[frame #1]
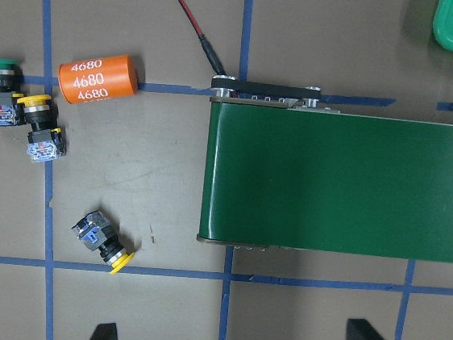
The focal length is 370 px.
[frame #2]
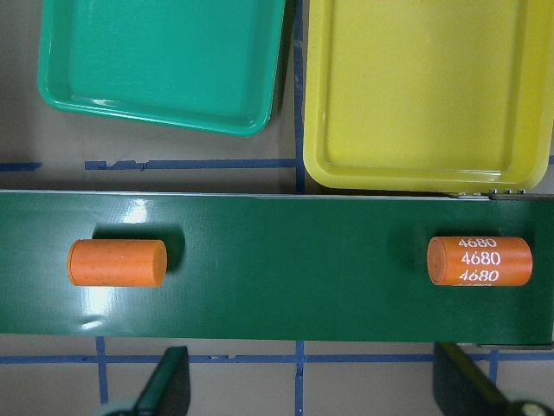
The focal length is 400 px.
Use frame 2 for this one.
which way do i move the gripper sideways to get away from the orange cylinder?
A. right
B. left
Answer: B. left
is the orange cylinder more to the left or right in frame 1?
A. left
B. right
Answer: A. left
